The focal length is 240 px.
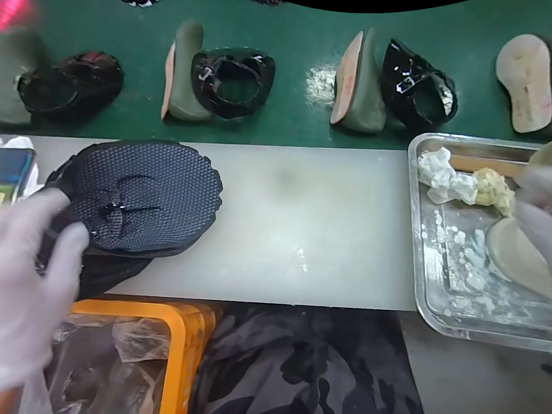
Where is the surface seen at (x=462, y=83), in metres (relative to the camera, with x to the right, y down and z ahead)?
(0.411, -0.272, 0.527)

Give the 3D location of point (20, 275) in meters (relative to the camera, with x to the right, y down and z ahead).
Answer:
(-0.191, 0.051, 0.179)

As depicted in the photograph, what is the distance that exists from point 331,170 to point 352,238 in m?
0.11

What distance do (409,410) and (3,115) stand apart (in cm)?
84.7

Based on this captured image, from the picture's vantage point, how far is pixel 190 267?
337 millimetres

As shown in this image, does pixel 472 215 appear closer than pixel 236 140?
Yes

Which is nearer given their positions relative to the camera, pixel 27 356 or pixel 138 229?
pixel 27 356

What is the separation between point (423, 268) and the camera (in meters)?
0.33

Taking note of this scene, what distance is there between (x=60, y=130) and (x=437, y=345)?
1.37 meters

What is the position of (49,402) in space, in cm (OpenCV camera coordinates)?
(-34.2, 29.5, 36.2)

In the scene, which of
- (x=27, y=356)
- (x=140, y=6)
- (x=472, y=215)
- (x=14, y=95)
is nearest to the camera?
(x=27, y=356)

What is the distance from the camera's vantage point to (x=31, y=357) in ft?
0.62

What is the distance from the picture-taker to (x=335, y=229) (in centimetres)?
35.3

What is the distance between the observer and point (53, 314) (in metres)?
0.20

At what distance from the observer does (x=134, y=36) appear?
539 mm

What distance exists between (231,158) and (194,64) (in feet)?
0.73

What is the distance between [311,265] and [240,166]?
7.10 inches

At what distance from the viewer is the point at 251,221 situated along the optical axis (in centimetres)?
35.4

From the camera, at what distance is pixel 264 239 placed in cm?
35.0

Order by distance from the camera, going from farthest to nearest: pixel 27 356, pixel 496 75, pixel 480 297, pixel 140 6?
pixel 140 6 → pixel 496 75 → pixel 480 297 → pixel 27 356

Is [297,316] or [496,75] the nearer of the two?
[297,316]

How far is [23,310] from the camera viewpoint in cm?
18.1

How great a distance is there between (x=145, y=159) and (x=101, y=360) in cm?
36.8
